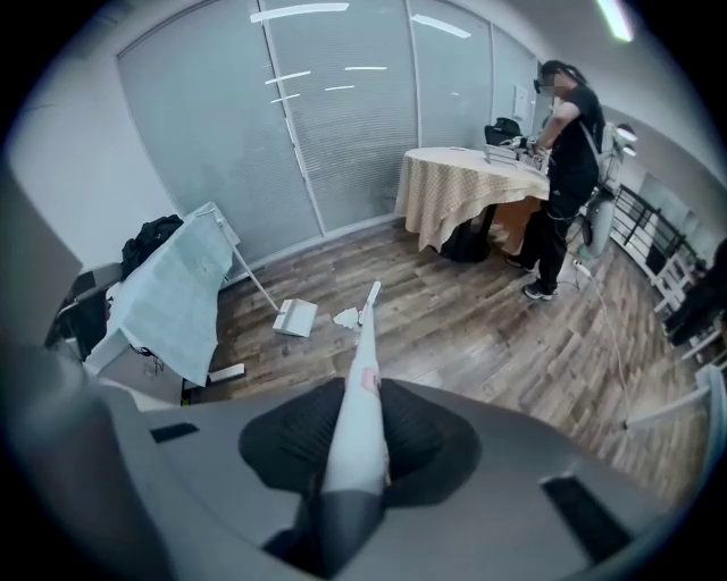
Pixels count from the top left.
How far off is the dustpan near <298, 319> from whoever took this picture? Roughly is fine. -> About 1047 millimeters.
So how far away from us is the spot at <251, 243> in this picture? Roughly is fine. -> About 1386 millimeters.
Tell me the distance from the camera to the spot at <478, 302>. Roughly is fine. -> About 994 millimeters.
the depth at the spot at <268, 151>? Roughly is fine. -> About 957 millimeters.
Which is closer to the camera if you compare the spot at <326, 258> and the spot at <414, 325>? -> The spot at <414, 325>.
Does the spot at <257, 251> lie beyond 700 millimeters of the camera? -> Yep.
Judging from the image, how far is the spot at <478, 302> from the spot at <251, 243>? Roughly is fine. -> About 1897 millimeters.
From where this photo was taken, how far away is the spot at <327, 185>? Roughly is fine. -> About 1312 millimeters.
